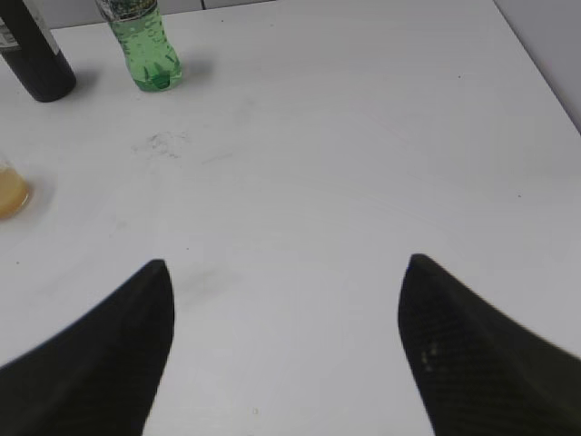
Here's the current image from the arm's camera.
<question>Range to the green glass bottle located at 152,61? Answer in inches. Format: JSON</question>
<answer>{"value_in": 20.3}</answer>
